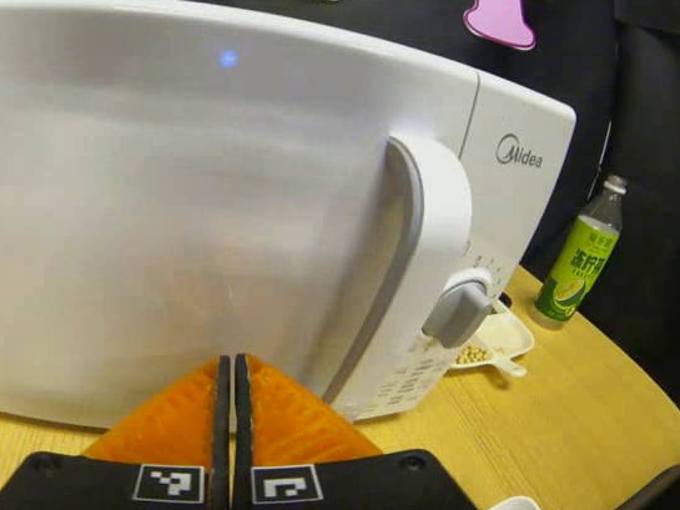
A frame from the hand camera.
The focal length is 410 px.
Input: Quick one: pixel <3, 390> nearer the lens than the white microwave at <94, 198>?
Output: no
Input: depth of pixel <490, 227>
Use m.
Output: 0.165 metres
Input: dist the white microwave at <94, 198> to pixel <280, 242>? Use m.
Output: 0.062 metres
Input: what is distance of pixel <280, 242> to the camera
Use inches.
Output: 5.1 inches
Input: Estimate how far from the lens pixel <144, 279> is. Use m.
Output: 0.123 metres
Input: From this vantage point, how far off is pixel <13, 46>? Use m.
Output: 0.064 metres
